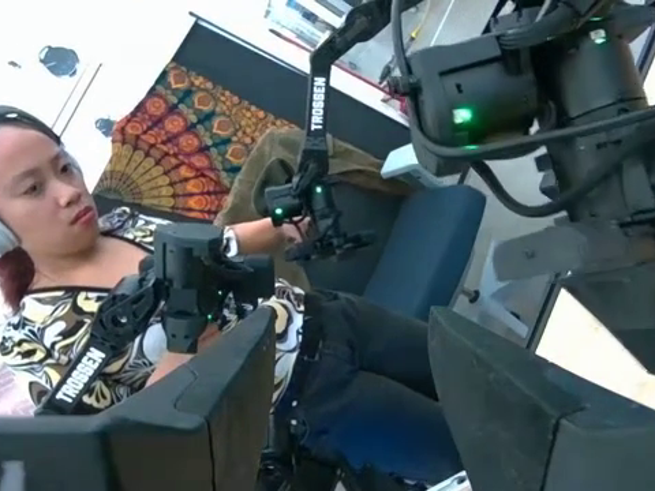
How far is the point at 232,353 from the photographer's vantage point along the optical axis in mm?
78

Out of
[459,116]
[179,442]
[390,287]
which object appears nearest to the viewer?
[179,442]

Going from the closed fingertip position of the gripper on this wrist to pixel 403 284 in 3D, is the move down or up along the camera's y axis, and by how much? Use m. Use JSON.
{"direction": "down", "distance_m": 0.100}

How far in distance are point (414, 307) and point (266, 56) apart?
176.1 centimetres

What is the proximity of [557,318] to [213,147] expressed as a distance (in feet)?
6.905

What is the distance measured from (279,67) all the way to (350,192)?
1223mm

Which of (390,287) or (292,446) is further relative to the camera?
(390,287)

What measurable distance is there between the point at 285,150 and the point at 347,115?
935mm

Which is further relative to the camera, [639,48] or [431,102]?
[639,48]

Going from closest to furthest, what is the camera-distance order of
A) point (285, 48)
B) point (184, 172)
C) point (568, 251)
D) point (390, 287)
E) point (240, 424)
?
point (240, 424) → point (568, 251) → point (390, 287) → point (184, 172) → point (285, 48)

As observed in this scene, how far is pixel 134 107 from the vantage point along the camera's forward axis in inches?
87.23

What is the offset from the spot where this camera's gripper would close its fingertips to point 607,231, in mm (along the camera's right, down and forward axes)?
(117, -25, 89)

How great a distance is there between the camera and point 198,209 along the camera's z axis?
7.363 feet

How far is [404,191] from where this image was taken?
1.569m

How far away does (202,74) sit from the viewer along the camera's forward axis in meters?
2.311

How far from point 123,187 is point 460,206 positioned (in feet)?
5.477

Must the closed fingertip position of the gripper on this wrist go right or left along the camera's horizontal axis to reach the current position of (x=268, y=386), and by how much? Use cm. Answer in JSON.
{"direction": "left", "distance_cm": 1.9}

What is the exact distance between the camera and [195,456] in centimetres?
5.0

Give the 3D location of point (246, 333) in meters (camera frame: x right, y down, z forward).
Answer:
(-0.016, 0.018, 0.089)

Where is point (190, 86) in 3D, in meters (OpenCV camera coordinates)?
(-0.720, -0.832, 2.289)

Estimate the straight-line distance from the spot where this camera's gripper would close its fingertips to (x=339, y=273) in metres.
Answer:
1.456

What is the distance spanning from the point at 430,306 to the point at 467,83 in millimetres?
1063

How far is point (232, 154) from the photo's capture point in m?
2.306

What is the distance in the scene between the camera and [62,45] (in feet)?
9.383

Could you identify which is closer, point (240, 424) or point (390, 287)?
point (240, 424)

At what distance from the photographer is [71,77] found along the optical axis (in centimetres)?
285.4

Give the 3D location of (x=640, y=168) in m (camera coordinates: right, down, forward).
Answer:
(0.135, -0.033, 0.194)
